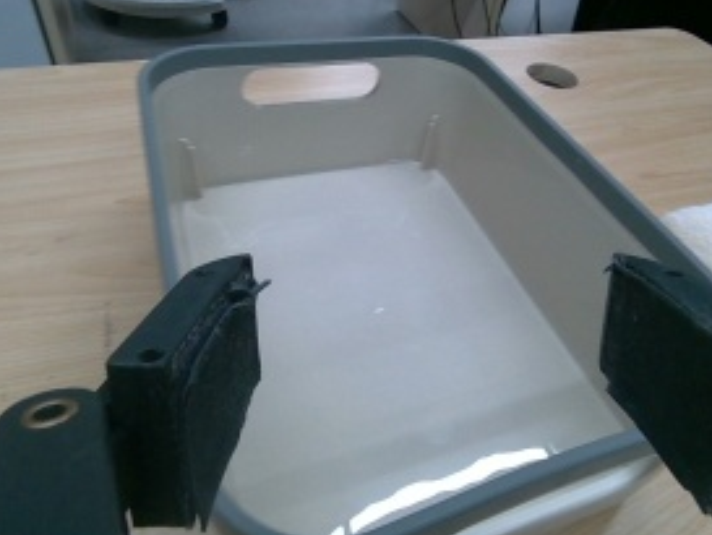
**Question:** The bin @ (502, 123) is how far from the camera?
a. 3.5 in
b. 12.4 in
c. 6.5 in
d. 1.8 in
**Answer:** b

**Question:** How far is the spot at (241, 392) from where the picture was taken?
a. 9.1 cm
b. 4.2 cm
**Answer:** a

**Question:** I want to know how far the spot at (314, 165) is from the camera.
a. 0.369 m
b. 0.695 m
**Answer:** a

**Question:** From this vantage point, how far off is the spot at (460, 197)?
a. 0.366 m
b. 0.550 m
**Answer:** a

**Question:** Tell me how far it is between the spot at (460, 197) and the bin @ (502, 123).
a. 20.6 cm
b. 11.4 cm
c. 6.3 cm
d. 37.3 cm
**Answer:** c

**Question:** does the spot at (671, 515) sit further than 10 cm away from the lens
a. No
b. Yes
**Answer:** b

